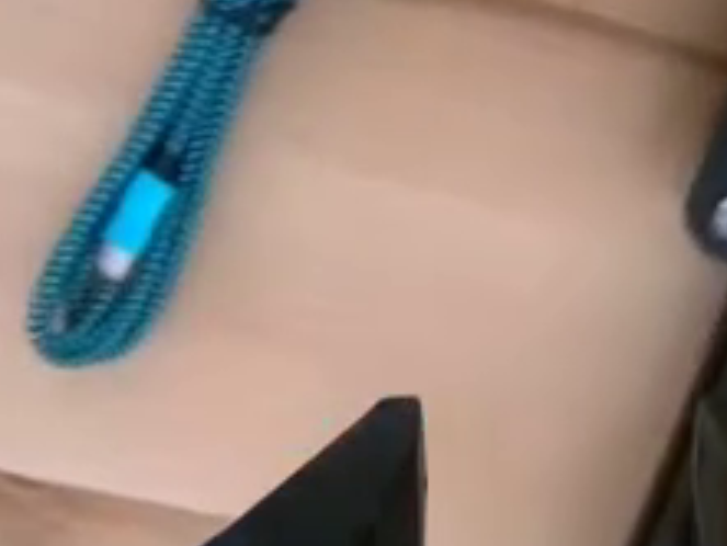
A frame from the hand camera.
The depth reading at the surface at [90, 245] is 23.2 centimeters.
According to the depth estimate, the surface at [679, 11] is 21.9 centimeters from the camera.
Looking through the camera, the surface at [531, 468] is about 26.3 centimeters away.
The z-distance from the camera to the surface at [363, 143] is 23.2 centimeters.
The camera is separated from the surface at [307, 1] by 22.1 centimeters.
